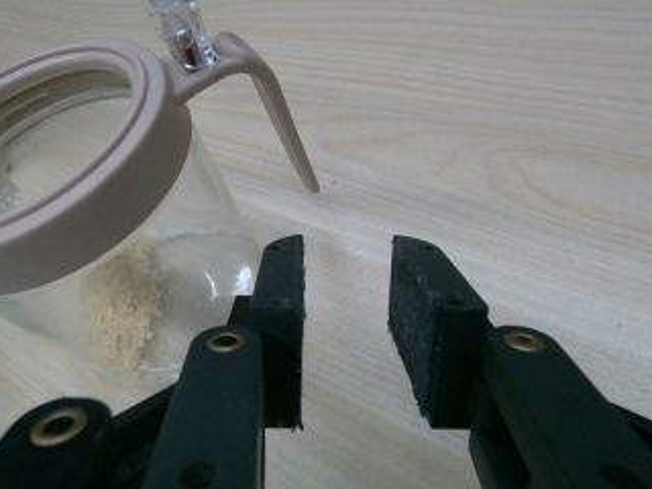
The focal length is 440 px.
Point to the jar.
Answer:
(82, 253)

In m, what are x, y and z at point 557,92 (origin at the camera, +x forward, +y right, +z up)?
(0.212, 0.109, 0.072)

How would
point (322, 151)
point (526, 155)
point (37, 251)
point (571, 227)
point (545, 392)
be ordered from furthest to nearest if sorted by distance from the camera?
point (322, 151) > point (526, 155) > point (571, 227) > point (37, 251) > point (545, 392)

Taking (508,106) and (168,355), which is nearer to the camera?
(168,355)

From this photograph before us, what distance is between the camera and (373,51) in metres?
0.260

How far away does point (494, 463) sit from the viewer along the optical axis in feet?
0.222

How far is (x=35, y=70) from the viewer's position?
129 millimetres

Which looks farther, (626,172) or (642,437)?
(626,172)

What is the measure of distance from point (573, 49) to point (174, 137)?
215 mm

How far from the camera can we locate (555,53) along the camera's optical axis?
0.749ft

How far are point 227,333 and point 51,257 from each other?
0.049 m

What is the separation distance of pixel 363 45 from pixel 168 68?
0.176 meters

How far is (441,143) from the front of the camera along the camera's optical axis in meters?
0.208

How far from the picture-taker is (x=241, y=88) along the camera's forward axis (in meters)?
0.265

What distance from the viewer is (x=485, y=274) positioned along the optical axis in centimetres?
16.6

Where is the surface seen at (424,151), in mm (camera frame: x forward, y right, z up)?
(207, 45, 43)

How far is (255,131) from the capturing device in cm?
23.9

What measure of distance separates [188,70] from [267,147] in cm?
11.3
